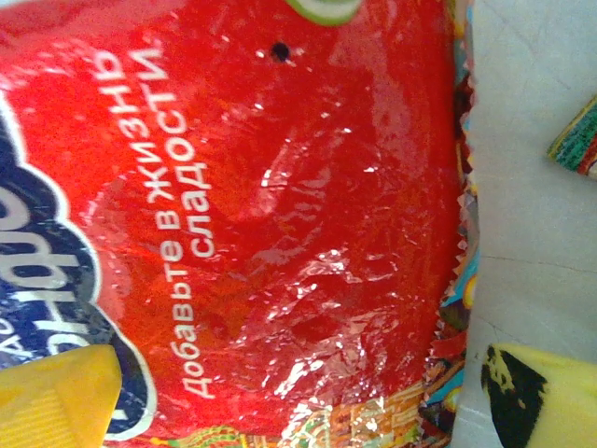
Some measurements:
<question>camera to the spot at 111,382 distance pls
[1] 91 mm [2] 52 mm</question>
<answer>1</answer>
<question>Is the separation between the foil located at 280,187 and the camera under 100 mm?
[1] Yes [2] No</question>
<answer>1</answer>
<question>Which one is closer to the lens, the spot at 560,28 or the spot at 148,178, in this image?
[1] the spot at 560,28 [2] the spot at 148,178</question>
<answer>2</answer>
<question>how far away is the spot at 205,204 from the camera in this shot
[1] 67 mm [2] 144 mm [3] 658 mm [4] 308 mm</question>
<answer>1</answer>
<question>Need depth of the spot at 490,186 from the camera.
[1] 107 mm [2] 217 mm</question>
<answer>1</answer>
<question>How far back from the lens is the spot at 529,247?
[1] 221 mm [2] 104 mm</question>
<answer>2</answer>
<question>The spot at 485,290 is how far from the camera?
[1] 215 mm [2] 59 mm [3] 31 mm [4] 112 mm</question>
<answer>4</answer>
